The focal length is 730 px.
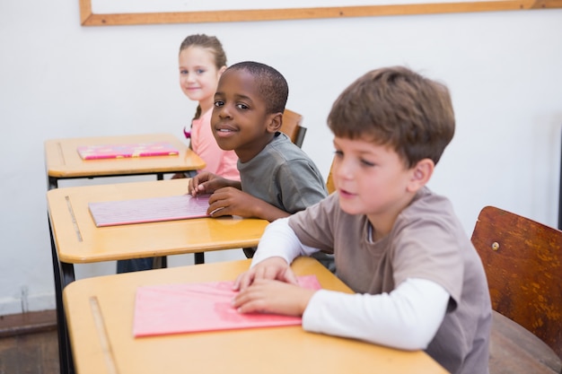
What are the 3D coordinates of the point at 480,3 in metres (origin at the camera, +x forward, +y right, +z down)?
(3.58, 0.98, -0.90)

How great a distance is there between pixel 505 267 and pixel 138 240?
2.48 ft

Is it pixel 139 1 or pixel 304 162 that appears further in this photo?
pixel 139 1

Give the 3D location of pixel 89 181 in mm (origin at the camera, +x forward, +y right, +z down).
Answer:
(3322, -872, -25)

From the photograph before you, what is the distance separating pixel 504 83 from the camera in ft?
12.3

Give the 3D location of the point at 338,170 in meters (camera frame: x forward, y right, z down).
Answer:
(1.16, 0.09, -0.03)

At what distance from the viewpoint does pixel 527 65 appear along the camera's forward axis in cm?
376

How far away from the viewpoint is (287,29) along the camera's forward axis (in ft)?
10.8

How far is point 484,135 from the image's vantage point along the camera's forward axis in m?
3.76

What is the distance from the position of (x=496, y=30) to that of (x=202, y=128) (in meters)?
1.81

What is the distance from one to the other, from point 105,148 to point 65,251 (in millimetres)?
1213

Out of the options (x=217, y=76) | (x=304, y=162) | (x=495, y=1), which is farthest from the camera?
(x=495, y=1)

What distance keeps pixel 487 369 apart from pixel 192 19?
2.27m

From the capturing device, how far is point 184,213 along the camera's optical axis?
178 centimetres

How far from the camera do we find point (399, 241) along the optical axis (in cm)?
112

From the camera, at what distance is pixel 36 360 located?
279 centimetres

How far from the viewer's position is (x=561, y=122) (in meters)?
3.86

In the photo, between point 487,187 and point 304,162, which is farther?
point 487,187

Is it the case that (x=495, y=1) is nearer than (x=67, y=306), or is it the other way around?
(x=67, y=306)

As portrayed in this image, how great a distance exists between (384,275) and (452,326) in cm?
13

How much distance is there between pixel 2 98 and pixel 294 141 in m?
1.38

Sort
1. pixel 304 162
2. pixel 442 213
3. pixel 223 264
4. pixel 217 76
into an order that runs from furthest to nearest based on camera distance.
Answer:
pixel 217 76 > pixel 304 162 > pixel 223 264 > pixel 442 213

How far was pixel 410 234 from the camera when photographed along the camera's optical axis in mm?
1109
